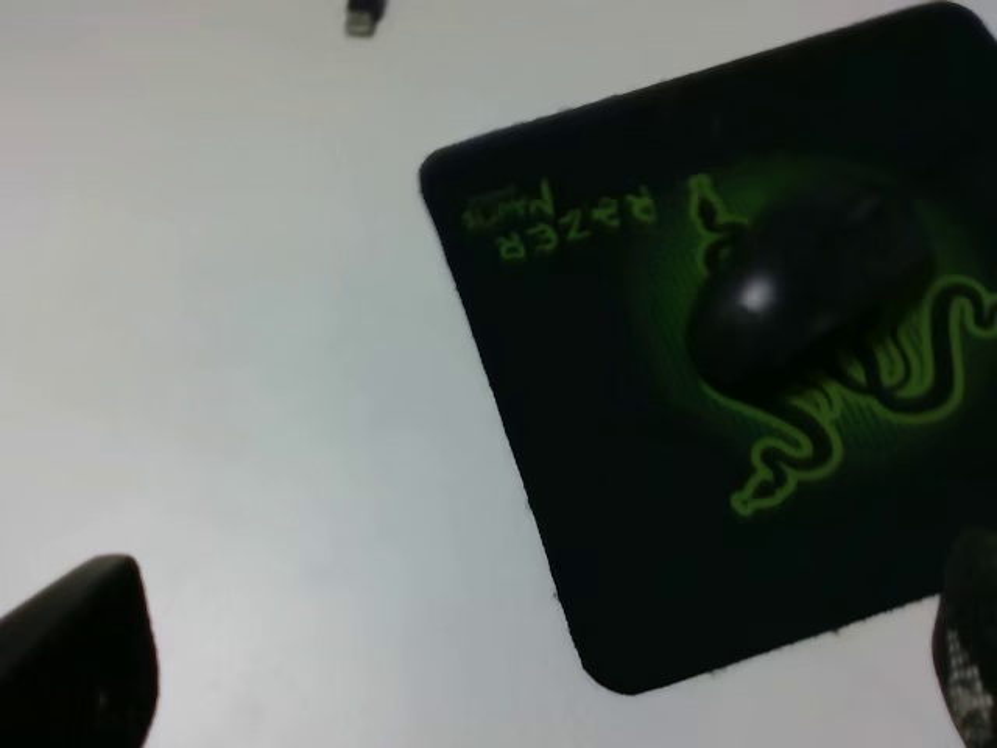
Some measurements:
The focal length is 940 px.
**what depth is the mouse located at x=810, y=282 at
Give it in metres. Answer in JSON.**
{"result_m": 0.349}

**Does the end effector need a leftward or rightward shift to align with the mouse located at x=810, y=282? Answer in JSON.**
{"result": "right"}

